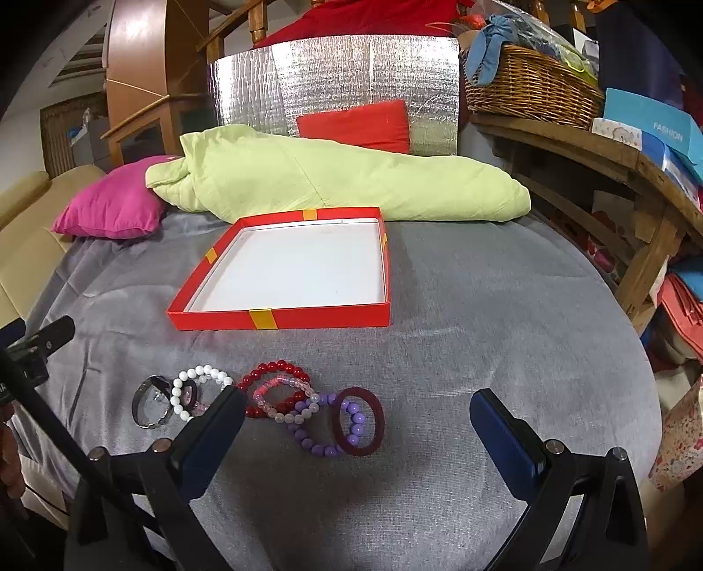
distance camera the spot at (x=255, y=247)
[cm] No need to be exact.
42 centimetres
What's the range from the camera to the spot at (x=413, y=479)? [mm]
165 millimetres
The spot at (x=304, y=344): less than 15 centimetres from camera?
No
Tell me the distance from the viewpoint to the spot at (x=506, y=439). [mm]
74 millimetres
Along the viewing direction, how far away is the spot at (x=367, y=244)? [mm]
402 millimetres
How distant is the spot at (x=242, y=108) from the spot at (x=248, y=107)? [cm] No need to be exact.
3 centimetres
